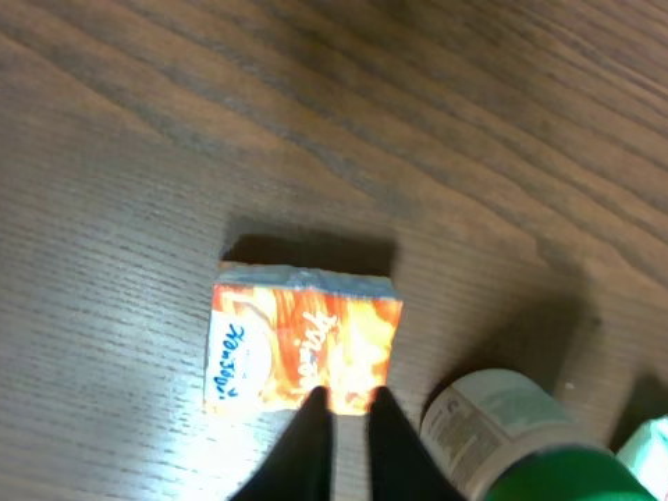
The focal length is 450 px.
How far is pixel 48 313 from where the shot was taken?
0.180 m

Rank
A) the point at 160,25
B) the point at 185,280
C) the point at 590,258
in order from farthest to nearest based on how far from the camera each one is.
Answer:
the point at 590,258, the point at 185,280, the point at 160,25

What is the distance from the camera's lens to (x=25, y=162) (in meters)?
0.167

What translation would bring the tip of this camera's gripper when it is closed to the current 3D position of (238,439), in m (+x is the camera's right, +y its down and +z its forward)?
(-0.044, 0.051, 0.109)

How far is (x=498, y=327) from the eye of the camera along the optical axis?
0.209 meters

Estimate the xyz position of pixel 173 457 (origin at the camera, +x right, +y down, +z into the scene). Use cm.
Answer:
(-7.1, 9.2, 20.1)

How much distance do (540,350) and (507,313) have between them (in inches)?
1.09

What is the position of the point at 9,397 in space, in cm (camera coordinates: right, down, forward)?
(-13.2, 6.0, 18.6)

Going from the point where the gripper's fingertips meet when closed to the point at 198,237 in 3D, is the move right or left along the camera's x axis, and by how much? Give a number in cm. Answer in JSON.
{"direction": "left", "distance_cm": 5.5}

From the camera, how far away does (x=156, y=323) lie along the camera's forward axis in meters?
0.187

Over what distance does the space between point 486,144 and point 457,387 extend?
107 mm

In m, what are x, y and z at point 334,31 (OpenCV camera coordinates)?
(0.000, -0.083, 0.171)

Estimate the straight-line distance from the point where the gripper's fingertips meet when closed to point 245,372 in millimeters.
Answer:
75

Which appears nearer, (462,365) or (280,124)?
(280,124)

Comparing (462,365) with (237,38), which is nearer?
(237,38)

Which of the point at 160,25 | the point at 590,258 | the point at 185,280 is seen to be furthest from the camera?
the point at 590,258

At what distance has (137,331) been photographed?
187 mm

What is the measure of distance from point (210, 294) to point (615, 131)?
0.188 m

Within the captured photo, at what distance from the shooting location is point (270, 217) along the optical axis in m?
0.183

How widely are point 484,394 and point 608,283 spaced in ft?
0.279

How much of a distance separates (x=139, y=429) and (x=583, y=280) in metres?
0.212

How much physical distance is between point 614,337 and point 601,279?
0.033 meters

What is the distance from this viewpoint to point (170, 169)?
174 mm

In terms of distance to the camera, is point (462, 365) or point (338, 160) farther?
point (462, 365)

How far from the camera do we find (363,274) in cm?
19.4

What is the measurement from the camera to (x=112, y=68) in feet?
0.537

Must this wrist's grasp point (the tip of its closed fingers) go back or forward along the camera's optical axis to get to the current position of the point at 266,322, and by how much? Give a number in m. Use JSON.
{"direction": "forward", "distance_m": 0.064}
